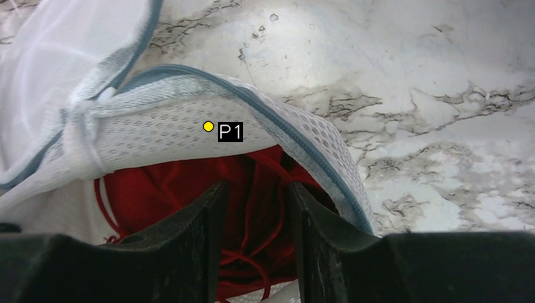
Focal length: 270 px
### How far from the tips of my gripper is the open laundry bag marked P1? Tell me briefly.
The open laundry bag marked P1 lies roughly 5.3 centimetres from the fingertips.

